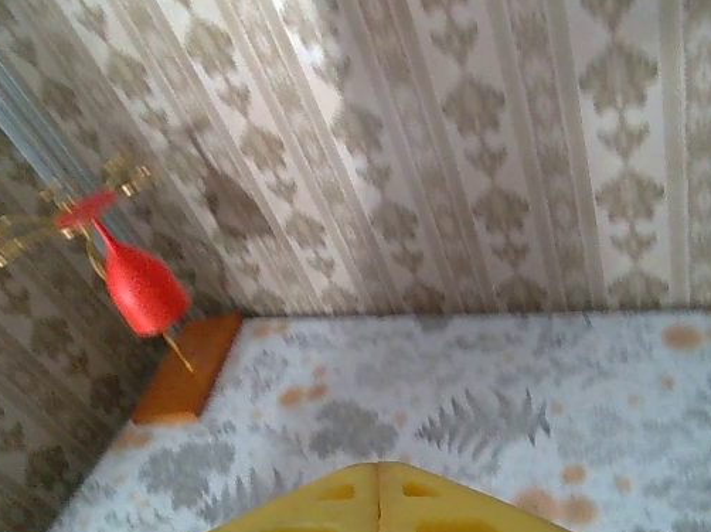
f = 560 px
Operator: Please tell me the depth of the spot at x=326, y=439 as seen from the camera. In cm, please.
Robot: 69.2
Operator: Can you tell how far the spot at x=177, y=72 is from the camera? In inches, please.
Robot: 27.2
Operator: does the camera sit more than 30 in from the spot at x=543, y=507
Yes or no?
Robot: no
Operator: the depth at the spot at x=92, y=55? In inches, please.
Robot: 28.3
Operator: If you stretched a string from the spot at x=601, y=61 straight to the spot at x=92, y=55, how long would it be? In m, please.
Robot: 0.608
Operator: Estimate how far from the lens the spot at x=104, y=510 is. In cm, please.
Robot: 73.9
